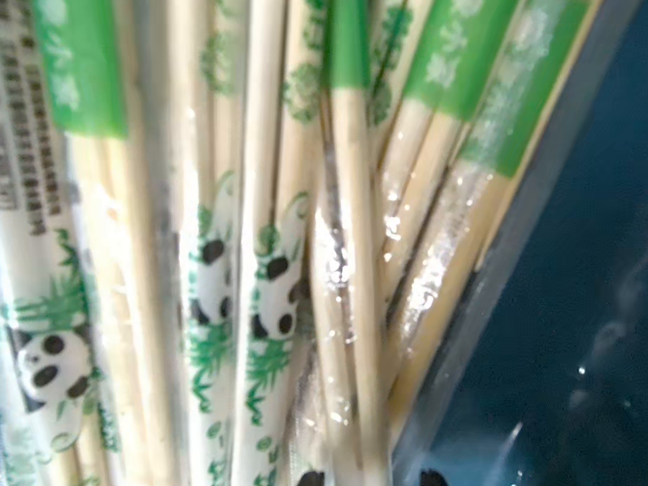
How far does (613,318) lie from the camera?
77 millimetres

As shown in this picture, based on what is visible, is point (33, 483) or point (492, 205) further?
point (33, 483)

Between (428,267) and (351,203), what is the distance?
20mm

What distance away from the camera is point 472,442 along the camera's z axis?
0.308 ft

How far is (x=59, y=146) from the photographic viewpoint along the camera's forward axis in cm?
6.7

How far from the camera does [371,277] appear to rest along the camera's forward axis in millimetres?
71

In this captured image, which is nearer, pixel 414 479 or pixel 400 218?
pixel 400 218

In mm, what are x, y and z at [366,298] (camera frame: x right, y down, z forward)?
(8, 9, 72)

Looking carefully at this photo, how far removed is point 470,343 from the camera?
8.6cm

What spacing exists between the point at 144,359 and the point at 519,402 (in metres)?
0.079

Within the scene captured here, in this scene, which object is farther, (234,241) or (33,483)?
(33,483)

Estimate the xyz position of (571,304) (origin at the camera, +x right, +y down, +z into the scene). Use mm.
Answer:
(51, 12, 78)

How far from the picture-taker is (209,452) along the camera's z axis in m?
0.085

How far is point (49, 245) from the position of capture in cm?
7.3

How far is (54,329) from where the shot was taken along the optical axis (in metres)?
0.079

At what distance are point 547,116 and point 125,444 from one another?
101mm

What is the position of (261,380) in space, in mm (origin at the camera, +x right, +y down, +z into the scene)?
(-11, 24, 79)

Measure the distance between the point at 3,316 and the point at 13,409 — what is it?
0.073 feet

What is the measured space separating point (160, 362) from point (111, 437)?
0.088 ft

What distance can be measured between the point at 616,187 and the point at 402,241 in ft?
0.132

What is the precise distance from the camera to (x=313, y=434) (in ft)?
0.290
